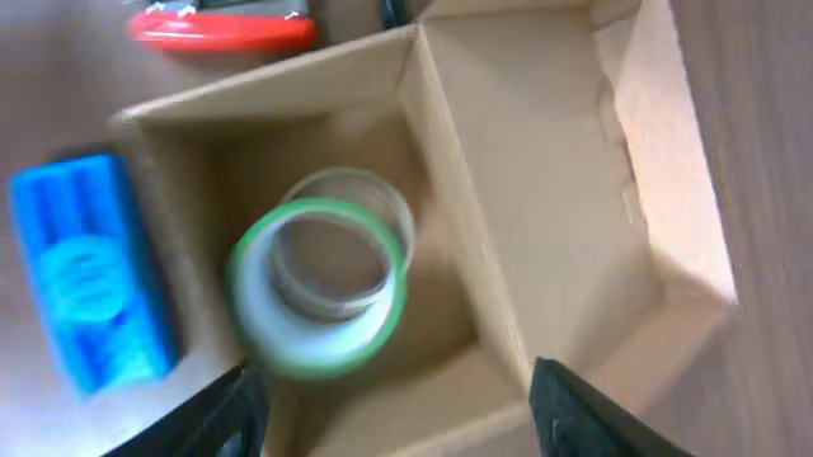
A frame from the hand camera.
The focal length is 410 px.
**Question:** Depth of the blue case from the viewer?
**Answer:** 9.6 inches

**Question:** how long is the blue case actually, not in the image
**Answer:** 5.6 inches

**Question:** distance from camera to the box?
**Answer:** 8.7 inches

